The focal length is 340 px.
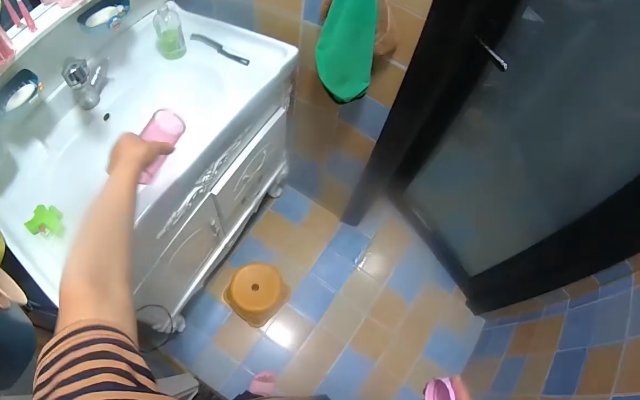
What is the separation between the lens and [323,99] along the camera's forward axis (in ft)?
3.26

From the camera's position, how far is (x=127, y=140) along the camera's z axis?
41.8cm

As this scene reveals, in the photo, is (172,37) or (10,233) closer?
(10,233)

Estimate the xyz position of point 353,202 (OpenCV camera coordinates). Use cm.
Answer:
(13.0, 0.8, 129.7)

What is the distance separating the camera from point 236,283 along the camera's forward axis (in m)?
1.14

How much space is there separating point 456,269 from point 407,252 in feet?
0.72

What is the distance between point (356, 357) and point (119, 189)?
113.8 cm

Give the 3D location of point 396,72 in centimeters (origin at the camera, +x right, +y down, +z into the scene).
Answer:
(19.1, -30.2, 75.6)

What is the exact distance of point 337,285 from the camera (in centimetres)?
130.2

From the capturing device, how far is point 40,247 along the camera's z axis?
1.687 ft

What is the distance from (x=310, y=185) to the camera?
1.42 metres

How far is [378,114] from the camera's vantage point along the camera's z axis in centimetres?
87.7

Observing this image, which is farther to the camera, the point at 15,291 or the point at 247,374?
the point at 247,374

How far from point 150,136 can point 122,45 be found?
449 millimetres

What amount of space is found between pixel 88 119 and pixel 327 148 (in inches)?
30.14

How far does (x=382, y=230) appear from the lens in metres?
1.41

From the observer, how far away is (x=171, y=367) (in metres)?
1.00

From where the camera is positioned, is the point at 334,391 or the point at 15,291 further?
the point at 334,391

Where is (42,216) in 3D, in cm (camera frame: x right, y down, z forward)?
(-59.3, 1.7, 55.2)

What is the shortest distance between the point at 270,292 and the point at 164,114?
78.4 centimetres

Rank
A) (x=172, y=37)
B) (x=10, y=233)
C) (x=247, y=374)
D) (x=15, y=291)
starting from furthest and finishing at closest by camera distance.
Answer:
(x=247, y=374) → (x=172, y=37) → (x=10, y=233) → (x=15, y=291)

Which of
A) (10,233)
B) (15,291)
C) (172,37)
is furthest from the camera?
(172,37)

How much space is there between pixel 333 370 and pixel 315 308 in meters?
0.25
